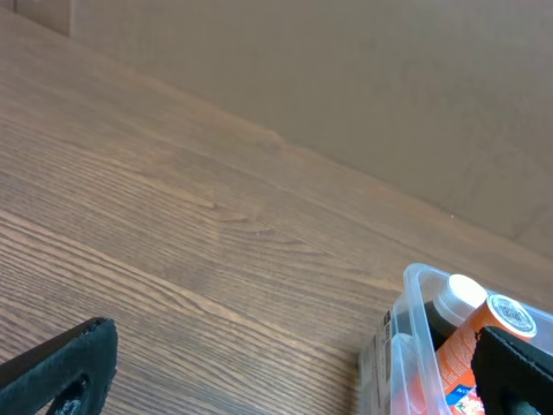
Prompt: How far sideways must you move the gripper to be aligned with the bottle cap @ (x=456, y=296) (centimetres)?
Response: right: 10.4 centimetres

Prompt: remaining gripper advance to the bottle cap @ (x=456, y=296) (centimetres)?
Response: 11.8 centimetres

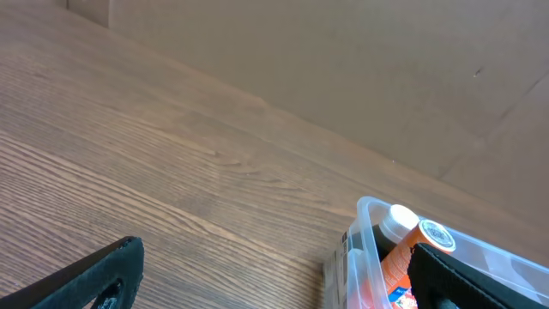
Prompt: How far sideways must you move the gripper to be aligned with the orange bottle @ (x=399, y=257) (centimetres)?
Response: right: 9.5 centimetres

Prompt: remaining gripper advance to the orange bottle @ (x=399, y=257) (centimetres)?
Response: 8.5 centimetres

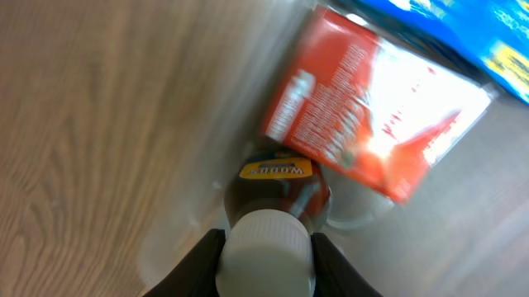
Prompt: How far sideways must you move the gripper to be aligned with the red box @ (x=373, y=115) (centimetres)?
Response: right: 5.5 centimetres

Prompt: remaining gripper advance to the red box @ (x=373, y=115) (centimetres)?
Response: 5.8 centimetres

